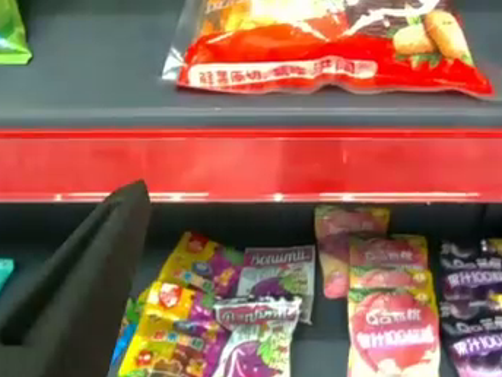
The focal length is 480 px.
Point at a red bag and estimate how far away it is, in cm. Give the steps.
Location: (331, 16)
Opposite edges: (192, 18), (461, 24)
Apparent size = √((461 − 192)² + (24 − 18)²) = 269 px
Actual size ≈ 15.2 cm
Distance = focal length × actual size / apparent size = 480 × 15.2 / 269 = 27.1 cm
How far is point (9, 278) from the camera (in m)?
0.675
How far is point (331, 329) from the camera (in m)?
0.629
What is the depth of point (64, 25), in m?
0.341
